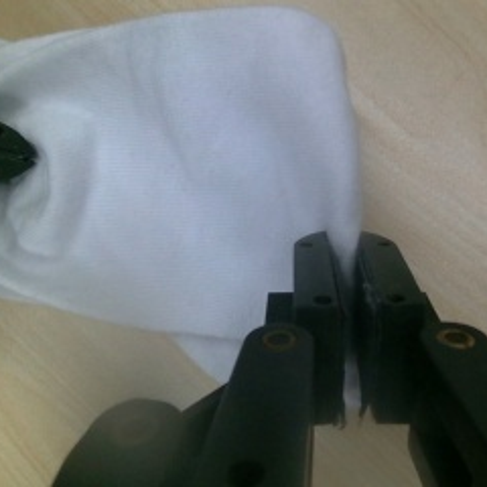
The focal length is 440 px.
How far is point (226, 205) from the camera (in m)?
0.122
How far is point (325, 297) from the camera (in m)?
0.078
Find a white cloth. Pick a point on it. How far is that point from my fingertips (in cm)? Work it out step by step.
Where the fingertips would meet: pixel (338, 268), depth ≈ 11.2 cm
White cloth: pixel (179, 110), depth ≈ 12.1 cm
Ahead = object depth - fingertip depth = 12.1 - 11.2 = 0.9 cm
Right of the fingertips ≈ -4.3 cm
Down from the fingertips ≈ -4.3 cm
Total distance = sqrt(ahead^2 + right^2 + down^2) = sqrt(0.9^2 + (-4.3)^2 + (-4.3)^2) = 6.1 cm
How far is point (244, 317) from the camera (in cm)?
12.4
